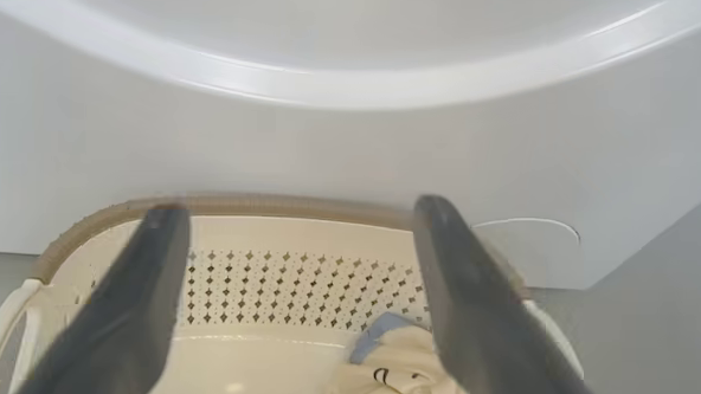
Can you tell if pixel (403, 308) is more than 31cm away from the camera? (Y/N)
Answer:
Y
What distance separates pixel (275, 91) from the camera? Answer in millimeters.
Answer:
~291mm
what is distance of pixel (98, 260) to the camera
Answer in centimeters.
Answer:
~33cm
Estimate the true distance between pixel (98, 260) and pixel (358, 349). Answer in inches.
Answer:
~7in
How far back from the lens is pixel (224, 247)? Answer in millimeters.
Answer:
~375mm
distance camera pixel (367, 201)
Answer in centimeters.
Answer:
~38cm
